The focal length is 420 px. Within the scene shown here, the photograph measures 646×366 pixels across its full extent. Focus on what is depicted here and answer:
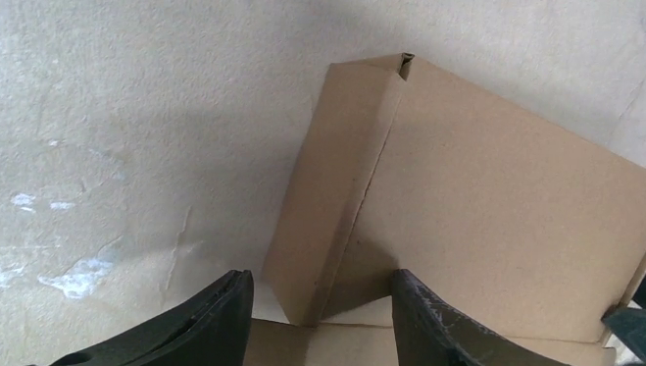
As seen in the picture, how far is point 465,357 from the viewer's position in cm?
7.0

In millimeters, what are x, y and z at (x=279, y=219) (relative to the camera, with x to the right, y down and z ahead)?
(-18, 15, 177)

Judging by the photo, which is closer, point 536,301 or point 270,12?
point 270,12

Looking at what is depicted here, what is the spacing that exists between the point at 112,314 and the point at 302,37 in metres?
0.13

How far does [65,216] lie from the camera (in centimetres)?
14.8

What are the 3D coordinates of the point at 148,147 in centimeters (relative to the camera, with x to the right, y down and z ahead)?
(-6.1, -1.2, 15.2)

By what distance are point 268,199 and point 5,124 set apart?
8.9cm

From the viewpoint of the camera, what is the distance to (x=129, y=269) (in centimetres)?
16.1

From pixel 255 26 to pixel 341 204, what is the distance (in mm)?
72

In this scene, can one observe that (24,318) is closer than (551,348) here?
Yes

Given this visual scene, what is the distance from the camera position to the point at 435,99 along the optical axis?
134 mm

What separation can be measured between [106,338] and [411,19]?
177 millimetres

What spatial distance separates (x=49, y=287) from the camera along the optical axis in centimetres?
15.2

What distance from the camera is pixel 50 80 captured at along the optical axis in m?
0.14

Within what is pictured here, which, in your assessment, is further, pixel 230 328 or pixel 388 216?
pixel 388 216

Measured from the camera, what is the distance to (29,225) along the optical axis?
5.71 inches

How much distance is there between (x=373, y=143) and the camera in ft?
0.43

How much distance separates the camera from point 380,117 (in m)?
0.13

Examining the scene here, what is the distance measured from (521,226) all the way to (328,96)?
91mm

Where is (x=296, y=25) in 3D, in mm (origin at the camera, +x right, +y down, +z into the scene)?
(-10, -58, 159)

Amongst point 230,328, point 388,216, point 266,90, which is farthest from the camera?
point 266,90

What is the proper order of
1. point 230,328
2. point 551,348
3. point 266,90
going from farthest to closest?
1. point 551,348
2. point 266,90
3. point 230,328

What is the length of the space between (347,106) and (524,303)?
11.6 centimetres
